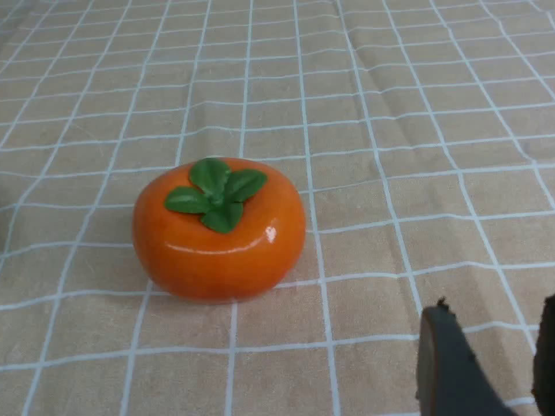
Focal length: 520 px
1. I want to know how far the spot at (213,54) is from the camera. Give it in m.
about 0.509 meters
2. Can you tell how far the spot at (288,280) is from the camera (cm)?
about 28.7 centimeters
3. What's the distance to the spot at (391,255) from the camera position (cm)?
about 29.3 centimeters
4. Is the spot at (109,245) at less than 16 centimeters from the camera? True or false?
false
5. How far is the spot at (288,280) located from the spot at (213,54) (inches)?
about 11.7 inches
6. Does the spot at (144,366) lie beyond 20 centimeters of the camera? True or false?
true
